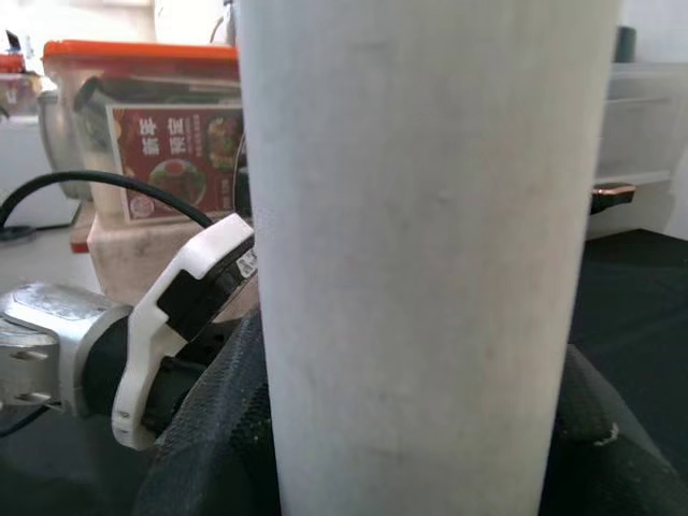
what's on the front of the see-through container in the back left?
a red label with pictures
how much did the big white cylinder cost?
i can't tell its price from a photo.
Say the depth of the point at [431, 270].
5.2 cm.
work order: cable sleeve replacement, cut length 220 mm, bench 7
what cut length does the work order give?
220 mm
how far between the point at [431, 270] and pixel [79, 377]
21.7 cm.
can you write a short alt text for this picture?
a big pale column fills the middle of the view, with a silver, white and black mechanical arm off to the left.
Measure how far pixel [423, 228] and pixel [169, 387] are from each other.
17.3 cm.
How far into the scene is pixel [247, 260], counting from the camera?
18.3 cm.
